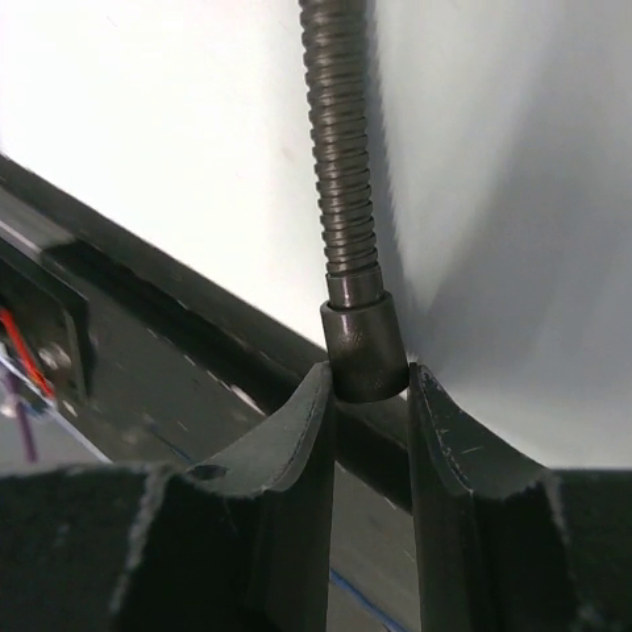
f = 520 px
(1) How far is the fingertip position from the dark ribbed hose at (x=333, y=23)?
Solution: It's 9.1 cm.
